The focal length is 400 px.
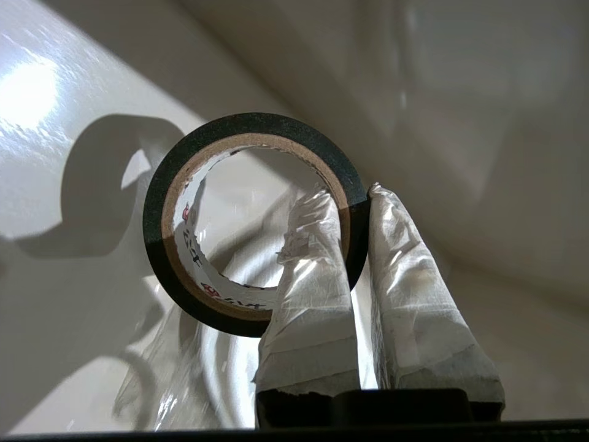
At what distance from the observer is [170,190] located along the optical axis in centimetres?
12.5

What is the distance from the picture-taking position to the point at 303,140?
121mm

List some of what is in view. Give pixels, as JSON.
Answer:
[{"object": "tape roll", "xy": [253, 224]}]

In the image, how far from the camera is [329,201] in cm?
11.8

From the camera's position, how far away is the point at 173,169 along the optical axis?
124 mm

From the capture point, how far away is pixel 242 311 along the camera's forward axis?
13.4cm

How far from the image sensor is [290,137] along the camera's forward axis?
121mm
